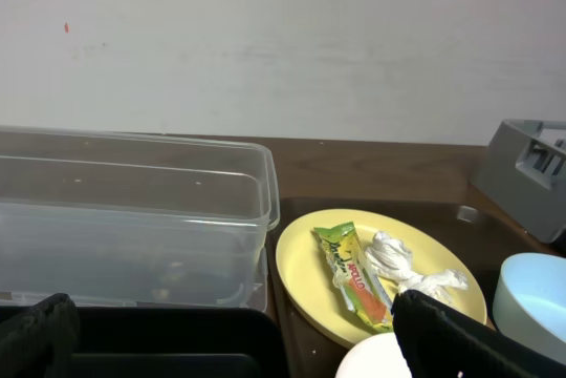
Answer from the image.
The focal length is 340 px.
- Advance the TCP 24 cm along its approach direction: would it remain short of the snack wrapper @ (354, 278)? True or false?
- False.
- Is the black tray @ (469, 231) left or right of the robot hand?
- Right.
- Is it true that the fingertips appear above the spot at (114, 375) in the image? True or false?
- True.
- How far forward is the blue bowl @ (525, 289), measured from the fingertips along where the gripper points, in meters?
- 0.172 m.
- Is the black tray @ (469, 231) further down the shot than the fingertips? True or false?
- False.
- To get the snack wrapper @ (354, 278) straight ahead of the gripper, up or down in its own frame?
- Down.
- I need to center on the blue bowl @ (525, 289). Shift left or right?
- Right.
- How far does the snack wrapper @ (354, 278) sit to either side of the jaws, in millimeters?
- 110 mm to the right.
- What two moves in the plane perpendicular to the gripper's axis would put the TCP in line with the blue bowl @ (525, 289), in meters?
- 0.273 m to the right, then 0.150 m down.
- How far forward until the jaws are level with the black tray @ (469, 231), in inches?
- 11.0 in.
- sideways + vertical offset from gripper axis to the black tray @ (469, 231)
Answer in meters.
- 0.289 m to the right, then 0.156 m down.
